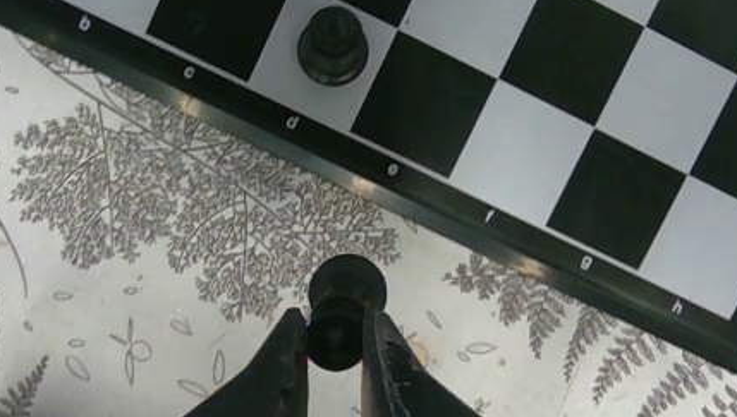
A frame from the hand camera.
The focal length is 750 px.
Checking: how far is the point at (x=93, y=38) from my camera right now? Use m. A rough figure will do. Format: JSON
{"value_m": 0.21}
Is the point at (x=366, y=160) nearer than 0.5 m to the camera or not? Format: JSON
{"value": true}
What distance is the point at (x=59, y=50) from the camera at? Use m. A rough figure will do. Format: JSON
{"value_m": 0.21}
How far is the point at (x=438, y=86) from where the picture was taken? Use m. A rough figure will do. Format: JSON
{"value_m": 0.21}
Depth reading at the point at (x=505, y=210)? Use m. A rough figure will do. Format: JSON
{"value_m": 0.22}
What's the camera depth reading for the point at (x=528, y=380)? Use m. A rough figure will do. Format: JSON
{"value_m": 0.24}
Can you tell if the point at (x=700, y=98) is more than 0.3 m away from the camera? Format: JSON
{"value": false}
